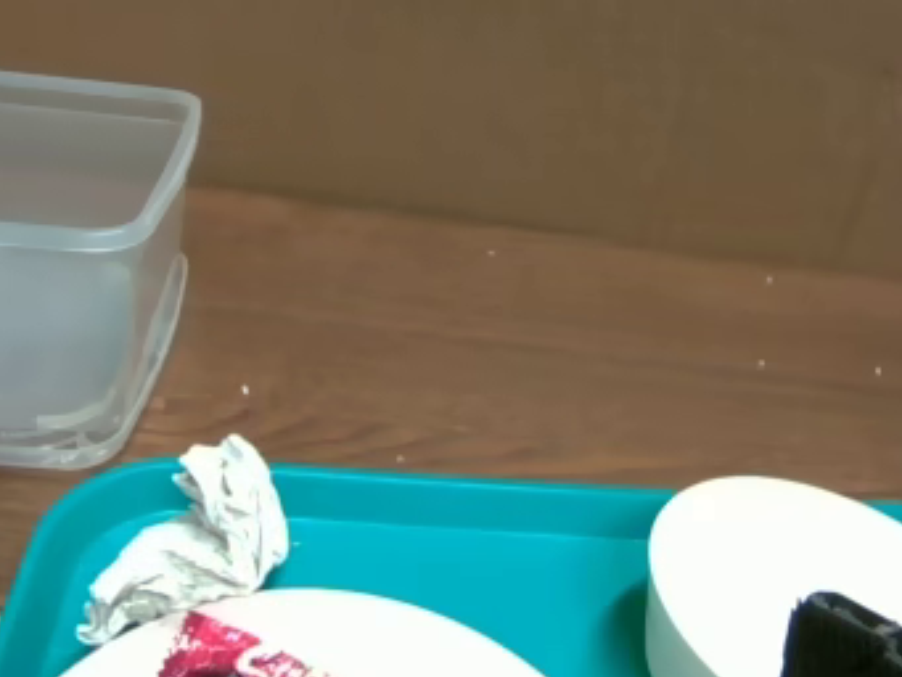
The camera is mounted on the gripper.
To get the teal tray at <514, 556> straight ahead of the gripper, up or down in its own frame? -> Down.
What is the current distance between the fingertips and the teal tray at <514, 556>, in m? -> About 0.249 metres.
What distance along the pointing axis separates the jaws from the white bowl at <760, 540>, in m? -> About 0.158 metres.
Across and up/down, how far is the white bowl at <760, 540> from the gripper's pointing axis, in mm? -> Right by 130 millimetres and down by 123 millimetres.
